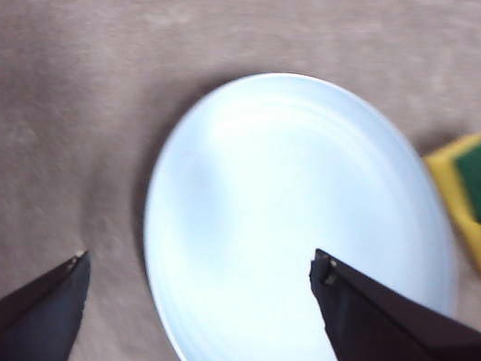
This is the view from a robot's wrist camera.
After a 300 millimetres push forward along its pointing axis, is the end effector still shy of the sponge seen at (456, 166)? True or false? false
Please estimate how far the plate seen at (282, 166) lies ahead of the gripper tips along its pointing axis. about 148 millimetres
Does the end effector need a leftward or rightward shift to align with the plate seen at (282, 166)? right
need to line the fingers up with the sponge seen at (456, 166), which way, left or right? right
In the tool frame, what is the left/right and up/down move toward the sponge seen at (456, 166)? 181 millimetres to the right, then 23 millimetres down
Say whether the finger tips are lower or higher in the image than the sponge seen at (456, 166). lower
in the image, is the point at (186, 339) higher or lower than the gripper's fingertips lower
